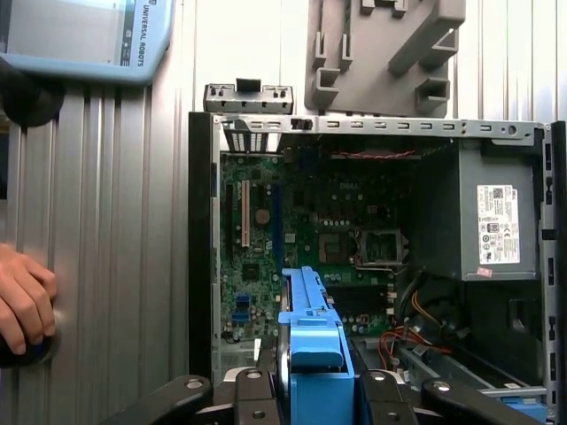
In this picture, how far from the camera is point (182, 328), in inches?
It's about 18.4 in away.
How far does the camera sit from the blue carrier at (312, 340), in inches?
The depth is 4.7 in.
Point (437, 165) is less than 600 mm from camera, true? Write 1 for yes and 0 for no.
1
